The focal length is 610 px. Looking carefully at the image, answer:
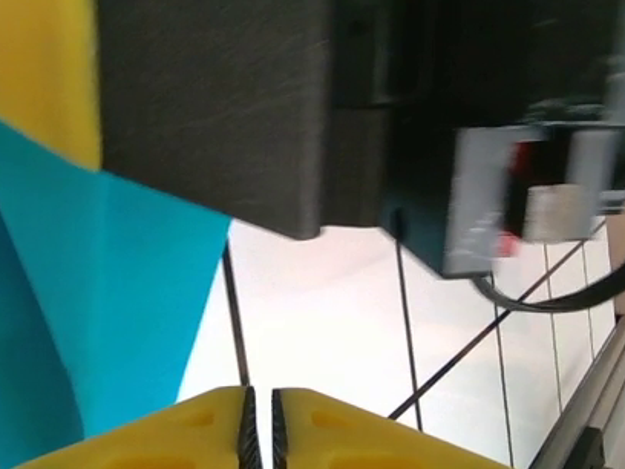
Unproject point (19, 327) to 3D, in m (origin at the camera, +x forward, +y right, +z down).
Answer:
(0.123, -0.061, 0.020)

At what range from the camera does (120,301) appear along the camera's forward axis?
0.14 metres

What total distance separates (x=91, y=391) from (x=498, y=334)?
0.26 meters

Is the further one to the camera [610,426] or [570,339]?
[610,426]

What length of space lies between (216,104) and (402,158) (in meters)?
0.04

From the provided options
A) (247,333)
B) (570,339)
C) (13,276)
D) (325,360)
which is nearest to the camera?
(13,276)

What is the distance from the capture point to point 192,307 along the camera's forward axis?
6.40 inches

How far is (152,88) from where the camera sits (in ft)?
0.27

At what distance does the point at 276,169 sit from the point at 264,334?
0.11 m

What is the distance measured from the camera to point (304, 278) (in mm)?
203

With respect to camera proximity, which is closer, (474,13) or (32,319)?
(474,13)

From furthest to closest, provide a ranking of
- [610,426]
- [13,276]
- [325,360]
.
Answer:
1. [610,426]
2. [325,360]
3. [13,276]

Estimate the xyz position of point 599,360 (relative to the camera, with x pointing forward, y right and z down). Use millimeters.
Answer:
(540, 240, 106)

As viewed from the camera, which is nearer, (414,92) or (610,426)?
(414,92)

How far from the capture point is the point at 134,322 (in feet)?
0.48

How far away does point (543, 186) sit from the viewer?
0.293ft

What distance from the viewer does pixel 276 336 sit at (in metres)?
0.19

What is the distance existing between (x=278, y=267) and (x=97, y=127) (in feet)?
0.37

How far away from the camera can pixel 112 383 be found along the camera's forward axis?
0.14m

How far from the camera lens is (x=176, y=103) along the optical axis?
0.08 metres

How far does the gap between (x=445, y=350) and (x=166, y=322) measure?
0.559 ft

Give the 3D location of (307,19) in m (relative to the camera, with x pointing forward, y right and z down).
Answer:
(0.083, -0.001, -0.030)

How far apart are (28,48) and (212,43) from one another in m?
0.03
